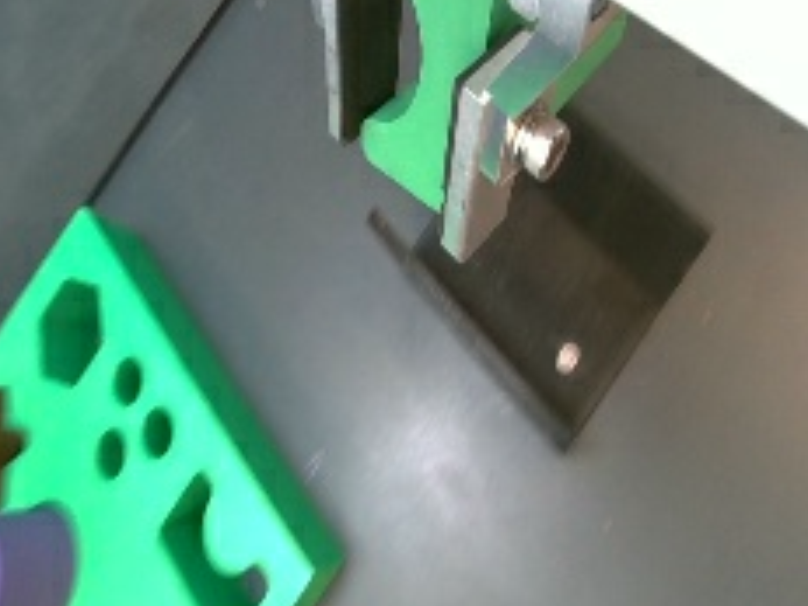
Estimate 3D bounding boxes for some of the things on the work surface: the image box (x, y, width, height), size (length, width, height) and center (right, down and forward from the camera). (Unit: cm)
- black metal bracket: [371, 119, 339, 329], [11.7, 10.5, 6.1], [6.9, -2.5, 28.4] cm

